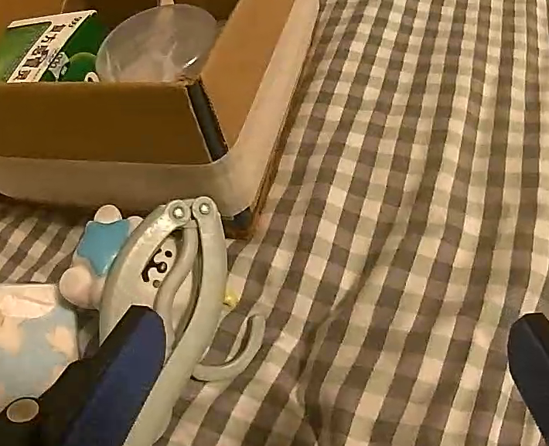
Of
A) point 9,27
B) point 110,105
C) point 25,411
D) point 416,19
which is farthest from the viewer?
point 416,19

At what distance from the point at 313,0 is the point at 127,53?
13.6 centimetres

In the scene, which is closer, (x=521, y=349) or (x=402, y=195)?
(x=521, y=349)

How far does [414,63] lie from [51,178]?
22.6cm

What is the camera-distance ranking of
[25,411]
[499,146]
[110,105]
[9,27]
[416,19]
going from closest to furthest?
[25,411] → [110,105] → [499,146] → [9,27] → [416,19]

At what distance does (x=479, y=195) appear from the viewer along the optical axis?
0.722 ft

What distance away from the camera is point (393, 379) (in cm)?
17.8

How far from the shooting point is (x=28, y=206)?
10.95 inches

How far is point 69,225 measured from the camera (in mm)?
268

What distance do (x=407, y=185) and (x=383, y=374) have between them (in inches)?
3.95

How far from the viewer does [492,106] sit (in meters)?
0.25

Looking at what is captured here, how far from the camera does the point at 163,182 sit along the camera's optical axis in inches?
8.02

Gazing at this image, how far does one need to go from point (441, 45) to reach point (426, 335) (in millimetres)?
200

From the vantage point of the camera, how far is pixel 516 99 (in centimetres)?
24.9

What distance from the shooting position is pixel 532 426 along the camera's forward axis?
153mm

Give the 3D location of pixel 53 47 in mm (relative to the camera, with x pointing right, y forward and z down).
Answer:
(-125, 230, -92)

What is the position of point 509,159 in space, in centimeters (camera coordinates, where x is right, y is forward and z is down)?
(12.3, 22.7, -3.2)

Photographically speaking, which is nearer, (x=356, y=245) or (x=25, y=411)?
(x=25, y=411)

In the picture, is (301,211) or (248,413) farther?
(301,211)

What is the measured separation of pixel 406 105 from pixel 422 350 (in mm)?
148

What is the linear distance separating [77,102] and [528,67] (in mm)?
262

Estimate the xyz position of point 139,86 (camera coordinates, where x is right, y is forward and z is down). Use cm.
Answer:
(-4.8, 15.8, -4.6)

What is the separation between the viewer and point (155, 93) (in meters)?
0.16
